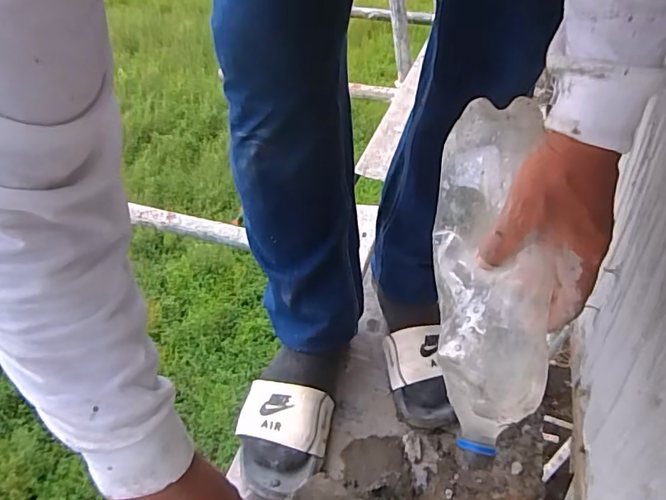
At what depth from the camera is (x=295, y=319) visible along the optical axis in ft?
2.12

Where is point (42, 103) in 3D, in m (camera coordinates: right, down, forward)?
(-0.132, -0.066, 0.229)

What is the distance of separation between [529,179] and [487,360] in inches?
5.33

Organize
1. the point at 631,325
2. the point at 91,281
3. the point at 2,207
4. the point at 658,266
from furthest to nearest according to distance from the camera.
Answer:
the point at 631,325 → the point at 658,266 → the point at 91,281 → the point at 2,207

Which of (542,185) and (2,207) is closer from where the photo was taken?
(2,207)

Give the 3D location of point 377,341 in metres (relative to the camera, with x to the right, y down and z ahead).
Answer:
(0.068, 0.140, 0.767)

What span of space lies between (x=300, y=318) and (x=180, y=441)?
28.9cm

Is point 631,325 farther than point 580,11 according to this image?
Yes

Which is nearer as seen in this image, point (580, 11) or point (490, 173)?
point (580, 11)

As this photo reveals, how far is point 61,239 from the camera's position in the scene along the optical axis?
0.925ft

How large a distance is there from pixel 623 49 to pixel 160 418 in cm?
39.4

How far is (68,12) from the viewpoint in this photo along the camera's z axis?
0.707 feet

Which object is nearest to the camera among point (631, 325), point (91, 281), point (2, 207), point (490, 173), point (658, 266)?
point (2, 207)

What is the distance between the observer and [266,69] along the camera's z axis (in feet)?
1.61

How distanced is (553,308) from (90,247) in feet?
1.08

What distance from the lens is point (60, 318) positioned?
28.9cm

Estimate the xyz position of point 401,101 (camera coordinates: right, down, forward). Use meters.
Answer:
(0.182, -0.392, 1.335)

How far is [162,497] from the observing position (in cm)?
36.7

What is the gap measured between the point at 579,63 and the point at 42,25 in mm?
311

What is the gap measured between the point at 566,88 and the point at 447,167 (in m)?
0.12

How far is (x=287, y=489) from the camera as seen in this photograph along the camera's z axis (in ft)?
1.97

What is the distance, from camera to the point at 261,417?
648 millimetres

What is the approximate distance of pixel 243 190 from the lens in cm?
58.4
